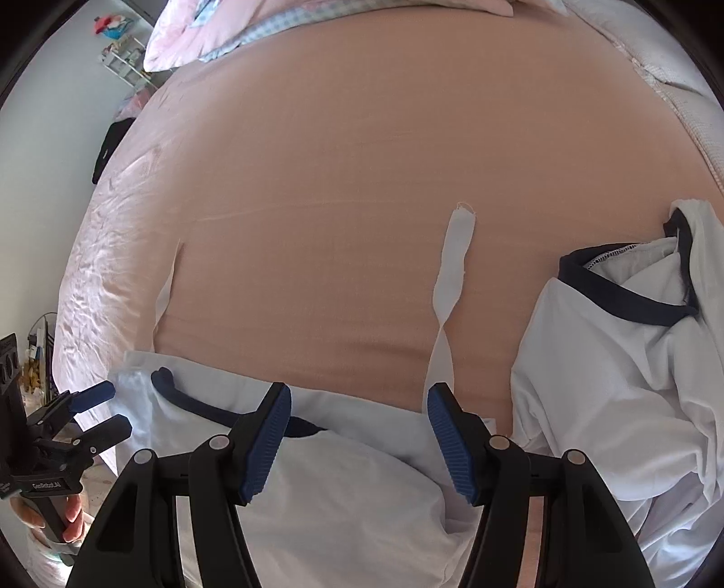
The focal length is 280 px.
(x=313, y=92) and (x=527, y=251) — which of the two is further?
(x=313, y=92)

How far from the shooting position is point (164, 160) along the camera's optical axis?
355 mm

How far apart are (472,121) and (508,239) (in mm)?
118

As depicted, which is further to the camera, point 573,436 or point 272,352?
point 272,352

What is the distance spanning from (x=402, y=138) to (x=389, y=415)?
210mm

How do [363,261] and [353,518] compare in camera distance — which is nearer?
[353,518]

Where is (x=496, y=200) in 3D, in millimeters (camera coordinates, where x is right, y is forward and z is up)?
(91, 163, 78)

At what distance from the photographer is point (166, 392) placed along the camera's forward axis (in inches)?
7.50

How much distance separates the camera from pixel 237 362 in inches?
7.94

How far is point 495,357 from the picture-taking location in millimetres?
146

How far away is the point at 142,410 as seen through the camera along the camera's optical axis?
0.649ft

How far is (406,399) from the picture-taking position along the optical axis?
158 mm

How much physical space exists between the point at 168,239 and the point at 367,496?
1.135ft

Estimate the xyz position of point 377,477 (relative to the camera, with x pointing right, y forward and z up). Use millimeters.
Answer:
(7, 123, -81)

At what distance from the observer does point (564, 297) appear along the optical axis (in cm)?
11.1

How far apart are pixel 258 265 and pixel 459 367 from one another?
0.169 m

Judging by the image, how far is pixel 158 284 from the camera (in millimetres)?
264

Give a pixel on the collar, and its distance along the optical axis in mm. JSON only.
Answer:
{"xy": [190, 398], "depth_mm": 188}
